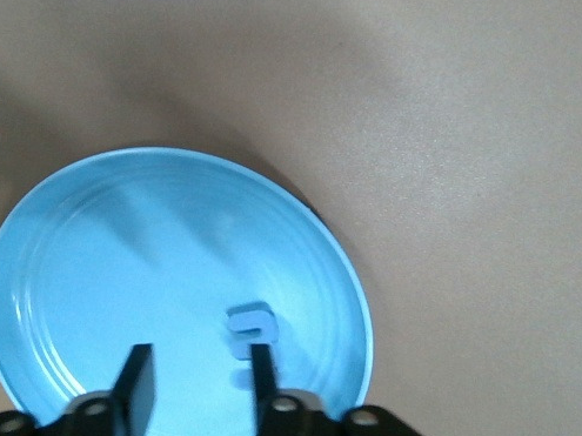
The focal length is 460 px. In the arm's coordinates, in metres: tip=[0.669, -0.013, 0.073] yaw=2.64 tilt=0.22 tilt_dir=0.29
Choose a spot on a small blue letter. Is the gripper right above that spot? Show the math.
Small blue letter: pixel (251, 326)
Going straight down, the gripper lands at: (229, 280)
Offset right in the picture ≈ 0.012 m
Offset up in the picture ≈ -0.023 m
Picture right, in the arm's axes = (cos(yaw), sin(yaw)) = (cos(2.64), sin(2.64)) = (-0.877, 0.481)
Picture up, in the arm's axes = (-sin(yaw), cos(yaw)) = (-0.481, -0.877)
Move = offset right × picture right + offset up × picture up = 0.012 × (-0.877, 0.481) + (-0.023) × (-0.481, -0.877) = (0.001, 0.026) m
Goal = tip + move = (0.669, -0.013) + (0.001, 0.026) = (0.670, 0.013) m
Length of the move = √(0.001² + 0.026²) = 0.026 m
Lined up (within 0.02 m)? 0.026 ≥ 0.02, so no
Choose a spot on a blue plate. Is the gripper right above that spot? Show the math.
Blue plate: pixel (41, 235)
Going straight down, the gripper lands at: (229, 280)
Offset right in the picture ≈ -0.096 m
Offset up in the picture ≈ 0.023 m
Picture right, in the arm's axes = (cos(yaw), sin(yaw)) = (cos(2.64), sin(2.64)) = (-0.877, 0.481)
Picture up, in the arm's axes = (-sin(yaw), cos(yaw)) = (-0.481, -0.877)
Move = offset right × picture right + offset up × picture up = -0.096 × (-0.877, 0.481) + 0.023 × (-0.481, -0.877) = (0.073, -0.066) m
Goal = tip + move = (0.669, -0.013) + (0.073, -0.066) = (0.742, -0.079) m
Length of the move = √(0.073² + (-0.066)²) = 0.098 m
Lined up (within 0.02 m)? 0.098 ≥ 0.02, so no
